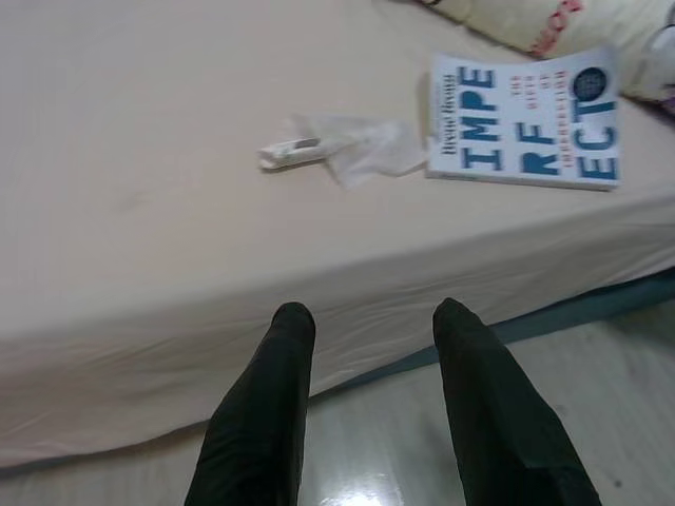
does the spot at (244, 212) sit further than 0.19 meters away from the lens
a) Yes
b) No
a)
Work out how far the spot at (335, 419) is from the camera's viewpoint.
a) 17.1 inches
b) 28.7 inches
b)
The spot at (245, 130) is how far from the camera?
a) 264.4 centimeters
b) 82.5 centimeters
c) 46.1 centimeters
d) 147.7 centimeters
c)
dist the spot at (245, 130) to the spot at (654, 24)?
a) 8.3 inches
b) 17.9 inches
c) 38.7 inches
b)
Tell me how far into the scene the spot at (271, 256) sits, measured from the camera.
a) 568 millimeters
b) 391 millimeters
b)
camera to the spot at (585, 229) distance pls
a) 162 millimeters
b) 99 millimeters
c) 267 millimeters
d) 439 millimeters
d)
